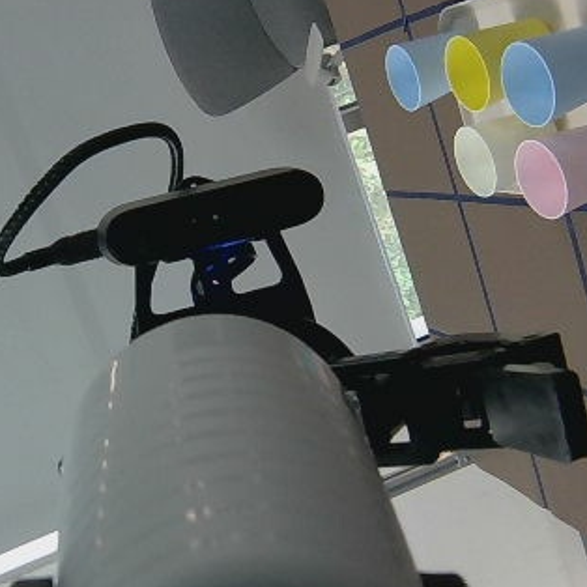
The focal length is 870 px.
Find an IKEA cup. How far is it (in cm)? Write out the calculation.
Pixel: (552, 71)
Opposite edges: (555, 34), (574, 106)
Size in the image = √((574 − 555)² + (106 − 34)²) = 74 px
Real size ≈ 6.4 cm
Depth = focal length × real size ÷ size in the image = 870 × 6.4 ÷ 74 = 75.2 cm
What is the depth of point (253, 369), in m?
0.17
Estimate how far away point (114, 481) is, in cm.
14.7
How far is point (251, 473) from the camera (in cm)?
13.0
